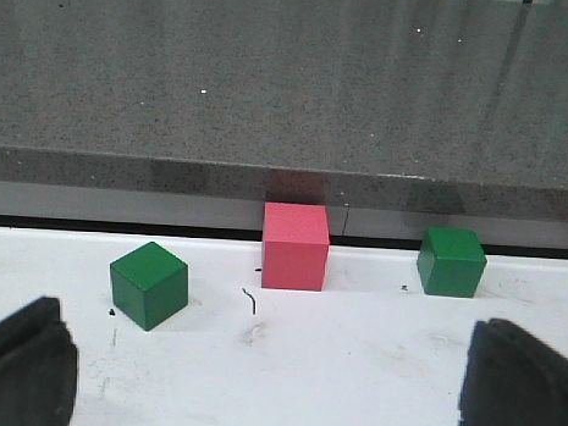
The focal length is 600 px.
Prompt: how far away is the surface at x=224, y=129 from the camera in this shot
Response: 24.5 inches.

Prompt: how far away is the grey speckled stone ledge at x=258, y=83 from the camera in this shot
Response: 28.4 inches.

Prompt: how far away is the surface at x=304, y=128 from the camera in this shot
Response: 25.3 inches.

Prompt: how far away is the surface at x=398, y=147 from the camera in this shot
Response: 24.7 inches.

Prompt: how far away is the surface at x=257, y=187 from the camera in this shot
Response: 23.2 inches.

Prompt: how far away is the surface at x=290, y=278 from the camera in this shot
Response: 22.3 inches.

